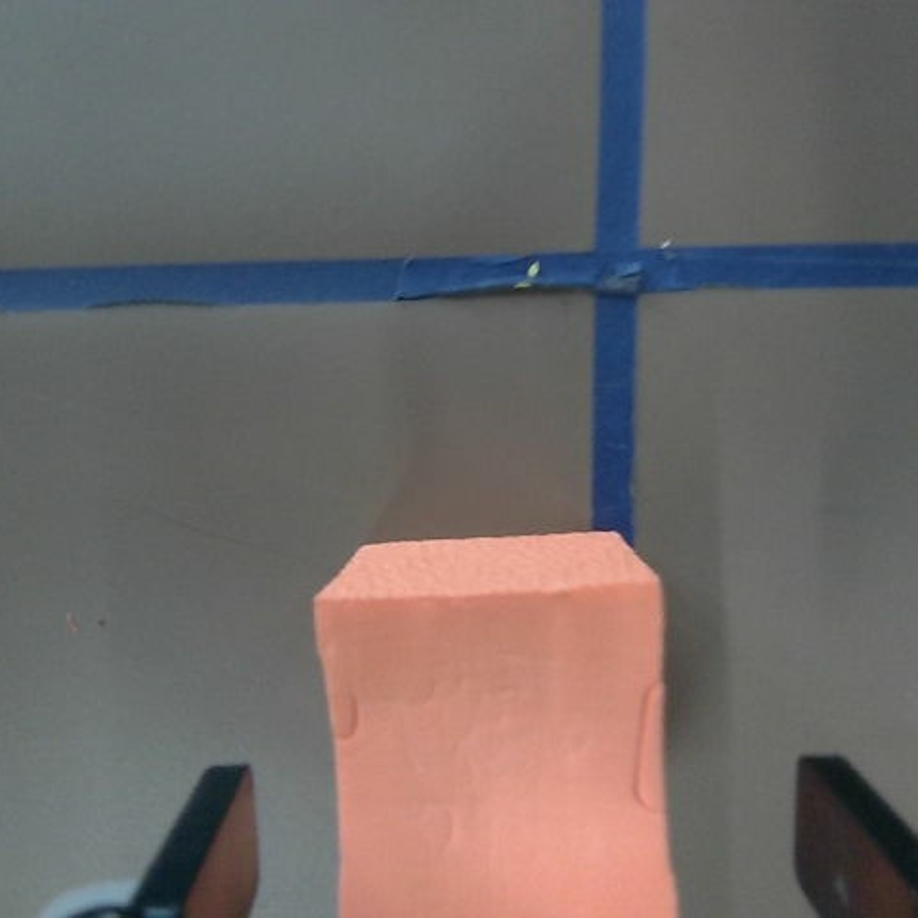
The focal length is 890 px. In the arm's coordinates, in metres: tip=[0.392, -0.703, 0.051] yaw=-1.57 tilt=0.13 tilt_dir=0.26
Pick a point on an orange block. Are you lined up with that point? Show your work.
Orange block: at (494, 664)
Spot straight below the gripper: (519, 781)
Error right in the image ≈ -0.004 m
Error up in the image ≈ 0.024 m
Image right, in the arm's axes = (cos(yaw), sin(yaw)) = (cos(-1.57), sin(-1.57)) = (0.001, -1.000)
Image up, in the arm's axes = (-sin(yaw), cos(yaw)) = (1.000, 0.001)
Move = error right × image right + error up × image up = -0.004 × (0.001, -1.000) + 0.024 × (1.000, 0.001) = (0.024, 0.004) m
New position = tip + move = (0.392, -0.703) + (0.024, 0.004) = (0.416, -0.699) m
Length of the move = √(0.024² + 0.004²) = 0.024 m
Lined up (within 0.02 m)? 0.024 ≥ 0.02, so no
